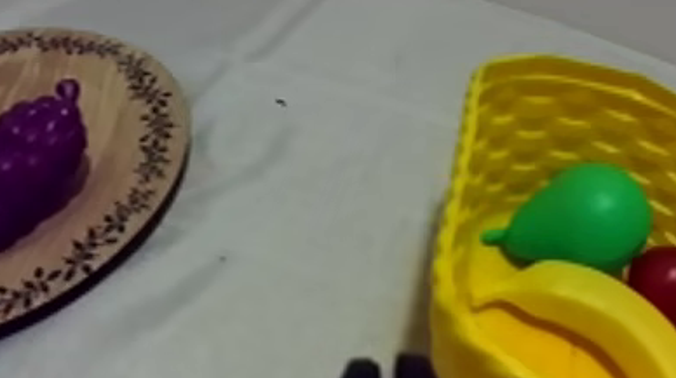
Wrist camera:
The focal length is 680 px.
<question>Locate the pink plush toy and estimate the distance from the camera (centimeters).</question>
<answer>I don't see a pink plush toy.</answer>
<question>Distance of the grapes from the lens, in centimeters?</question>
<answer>Somewhere near 33.3 cm.</answer>
